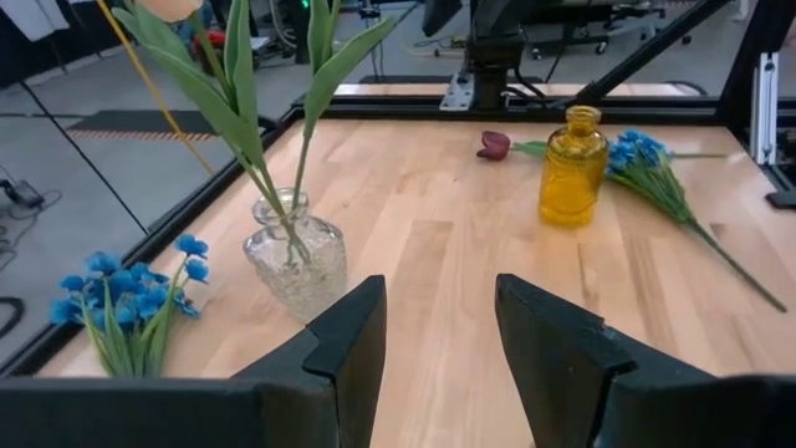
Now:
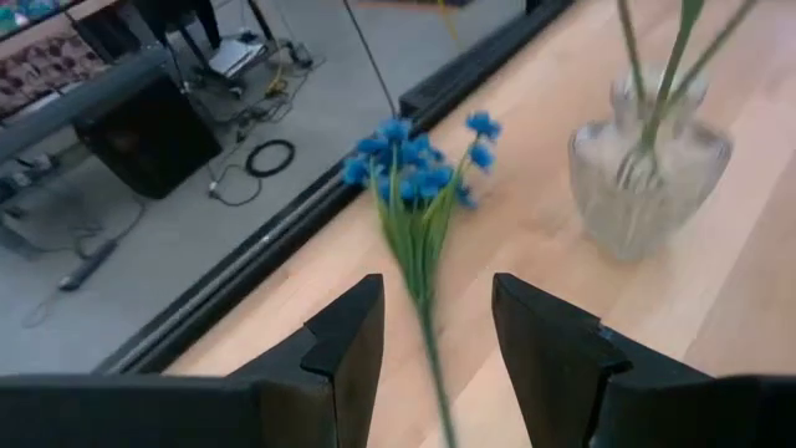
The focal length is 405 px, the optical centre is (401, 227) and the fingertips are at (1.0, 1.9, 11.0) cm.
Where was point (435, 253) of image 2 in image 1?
[157, 366]
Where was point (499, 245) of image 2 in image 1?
[221, 342]
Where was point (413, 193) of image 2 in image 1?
[133, 317]
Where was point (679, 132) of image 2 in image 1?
[306, 227]
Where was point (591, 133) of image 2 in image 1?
[254, 239]
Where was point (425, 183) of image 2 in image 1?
[144, 305]
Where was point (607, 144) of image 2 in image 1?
[270, 245]
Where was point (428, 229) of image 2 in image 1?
[149, 345]
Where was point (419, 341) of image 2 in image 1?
out of view
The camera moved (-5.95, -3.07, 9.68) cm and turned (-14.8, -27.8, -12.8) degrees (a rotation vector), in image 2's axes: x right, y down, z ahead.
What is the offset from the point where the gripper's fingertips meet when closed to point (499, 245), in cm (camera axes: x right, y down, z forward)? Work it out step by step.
In image 1: (221, 342)
Lens distortion: small
Without the rotation = (221, 342) rotated by (14.8, 27.8, 12.8) degrees = (422, 211)
Shift in x = 422 - 499 = -77 px
Pixels from centre = 422 - 401 = 21 px
Depth = (focal length * move right - pixels from centre * move ahead) / shift = (405 * (-5.95) - 21 * 9.68) / (-77) = (-2409.75 - 203.28) / (-77) = -2613.03 / (-77) = 33.9 cm
Right of the camera = (x - centre x) * depth / focal length = (499 - 401) * 33.9 / 405 = 8.2 cm
Down from the camera = (y - centre y) * depth / focal length = (245 - 227) * 33.9 / 405 = 1.5 cm
From the fingertips = (right, down, depth) - fingertips = (8.2, 1.5, 33.9) - (1.0, 1.9, 11.0) = (7.2, -0.4, 22.9) cm
Between the fingers? no
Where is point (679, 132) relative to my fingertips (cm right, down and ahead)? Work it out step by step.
In image 1: (306, 227)
Lens distortion: small
Without the rotation = (306, 227) rotated by (14.8, 27.8, 12.8) degrees = (521, 119)
Shift in x = 521 - 679 = -158 px
Pixels from centre = 521 - 401 = 120 px
Depth = (focal length * move right - pixels from centre * move ahead) / shift = (405 * (-5.95) - 120 * 9.68) / (-158) = (-2409.75 - 1161.6) / (-158) = -3571.35 / (-158) = 22.6 cm
Right of the camera ~ 15.8 cm
Down from the camera ~ -5.4 cm
From the fingertips = (right, down, depth) - fingertips = (15.8, -5.4, 22.6) - (1.0, 1.9, 11.0) = (14.8, -7.3, 11.6) cm
Between the fingers? no
